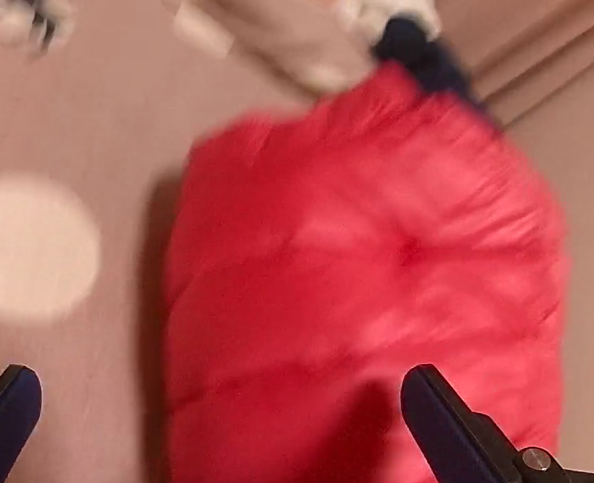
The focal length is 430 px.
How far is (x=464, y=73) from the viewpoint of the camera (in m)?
0.57

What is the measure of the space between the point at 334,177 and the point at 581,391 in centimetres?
110.5

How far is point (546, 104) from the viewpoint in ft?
4.53

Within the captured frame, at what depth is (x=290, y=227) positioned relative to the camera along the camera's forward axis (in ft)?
0.49

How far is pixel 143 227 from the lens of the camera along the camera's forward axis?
209mm

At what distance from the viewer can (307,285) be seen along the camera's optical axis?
142 millimetres

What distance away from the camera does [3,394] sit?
0.08 m

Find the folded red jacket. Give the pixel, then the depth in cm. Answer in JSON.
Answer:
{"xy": [366, 324], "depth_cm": 13.6}

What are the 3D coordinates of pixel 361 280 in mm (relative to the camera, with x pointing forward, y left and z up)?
(142, -22, -13)

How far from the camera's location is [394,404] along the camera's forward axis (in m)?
0.12

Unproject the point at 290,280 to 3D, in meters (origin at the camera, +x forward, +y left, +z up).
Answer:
(0.143, 0.002, -0.013)

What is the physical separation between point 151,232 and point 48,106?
90 mm

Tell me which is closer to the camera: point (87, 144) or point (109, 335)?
point (109, 335)

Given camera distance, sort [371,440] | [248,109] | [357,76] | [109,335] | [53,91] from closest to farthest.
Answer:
[371,440] < [109,335] < [53,91] < [248,109] < [357,76]

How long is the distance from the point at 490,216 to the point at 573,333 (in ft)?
3.59

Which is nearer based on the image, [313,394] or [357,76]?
[313,394]

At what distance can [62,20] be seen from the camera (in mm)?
226

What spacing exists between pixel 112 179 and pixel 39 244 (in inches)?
2.41
